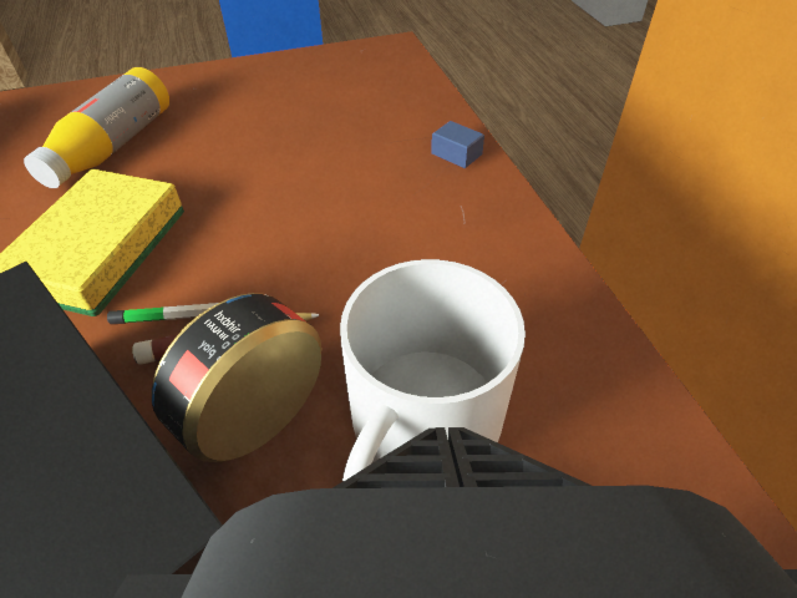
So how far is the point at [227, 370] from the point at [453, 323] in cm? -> 13.1
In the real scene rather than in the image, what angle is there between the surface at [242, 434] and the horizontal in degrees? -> 90
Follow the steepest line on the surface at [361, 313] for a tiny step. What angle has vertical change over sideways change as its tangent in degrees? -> 90
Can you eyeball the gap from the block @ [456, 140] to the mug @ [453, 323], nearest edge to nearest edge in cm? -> 19.4
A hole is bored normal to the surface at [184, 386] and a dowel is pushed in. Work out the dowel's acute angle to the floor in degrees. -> 47
